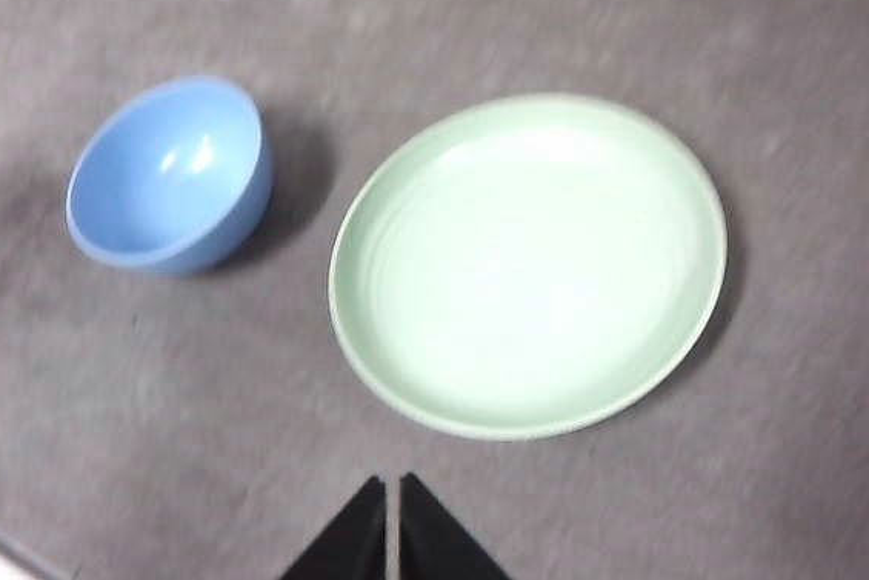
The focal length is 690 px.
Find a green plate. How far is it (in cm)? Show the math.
Pixel: (528, 260)
Endpoints: (331, 266), (723, 266)
Size in pixels = 723 - 331 = 392 px
Actual size: about 19.9 cm
Distance from the camera = focal length * actual size / size in pixels = 690 * 19.9 / 392 = 35.0 cm
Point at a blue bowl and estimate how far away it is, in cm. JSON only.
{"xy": [169, 186], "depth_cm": 47.8}
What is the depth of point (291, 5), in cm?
53.7
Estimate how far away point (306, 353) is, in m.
0.400
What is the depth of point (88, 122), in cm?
55.3
